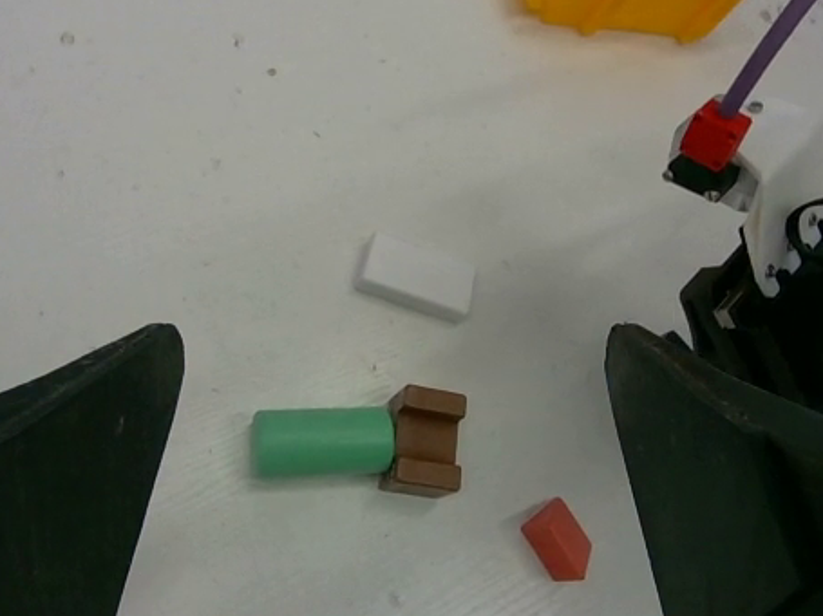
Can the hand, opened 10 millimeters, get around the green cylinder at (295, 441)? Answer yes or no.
no
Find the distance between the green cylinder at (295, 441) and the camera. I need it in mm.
about 298 millimeters
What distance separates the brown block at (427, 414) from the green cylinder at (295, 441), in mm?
about 63 millimeters
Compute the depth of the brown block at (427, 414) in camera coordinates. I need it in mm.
about 326 millimeters
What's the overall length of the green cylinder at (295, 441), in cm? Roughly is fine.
about 6 centimeters
